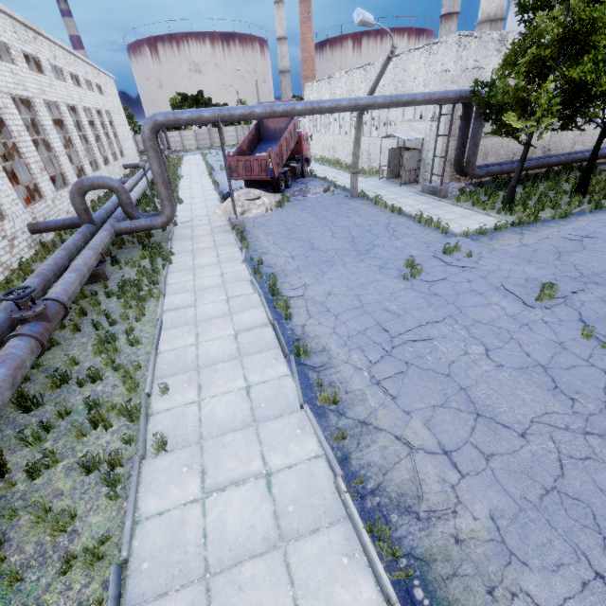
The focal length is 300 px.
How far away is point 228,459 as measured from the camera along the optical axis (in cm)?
514

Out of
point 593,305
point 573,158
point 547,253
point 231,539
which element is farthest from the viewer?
point 573,158

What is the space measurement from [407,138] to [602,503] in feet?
68.5

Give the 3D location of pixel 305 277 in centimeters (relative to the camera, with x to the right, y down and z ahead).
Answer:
(8, -88, 1067)

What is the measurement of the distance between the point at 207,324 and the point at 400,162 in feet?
69.6

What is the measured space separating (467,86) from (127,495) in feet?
78.2

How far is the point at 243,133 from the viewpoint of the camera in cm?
5528

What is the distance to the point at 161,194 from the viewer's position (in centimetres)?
1363

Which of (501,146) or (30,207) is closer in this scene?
(30,207)

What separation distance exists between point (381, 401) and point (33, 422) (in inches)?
276

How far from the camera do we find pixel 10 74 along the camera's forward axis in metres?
16.8

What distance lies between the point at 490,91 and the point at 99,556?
19.8 m

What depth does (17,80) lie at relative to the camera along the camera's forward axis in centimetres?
1731

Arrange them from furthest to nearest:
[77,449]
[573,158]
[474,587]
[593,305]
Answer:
[573,158]
[593,305]
[77,449]
[474,587]

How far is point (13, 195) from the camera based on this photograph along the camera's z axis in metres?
14.5

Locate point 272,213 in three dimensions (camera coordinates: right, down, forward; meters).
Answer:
(-1.83, -5.33, 18.05)

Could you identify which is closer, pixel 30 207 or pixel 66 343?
pixel 66 343

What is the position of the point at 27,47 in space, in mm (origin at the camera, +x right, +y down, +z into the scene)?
(-17702, -16423, 19500)

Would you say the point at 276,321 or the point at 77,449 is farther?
the point at 276,321

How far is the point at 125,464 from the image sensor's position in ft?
17.1

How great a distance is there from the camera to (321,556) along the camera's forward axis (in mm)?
3949

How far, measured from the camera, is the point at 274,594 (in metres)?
3.67

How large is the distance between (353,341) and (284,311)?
224 centimetres
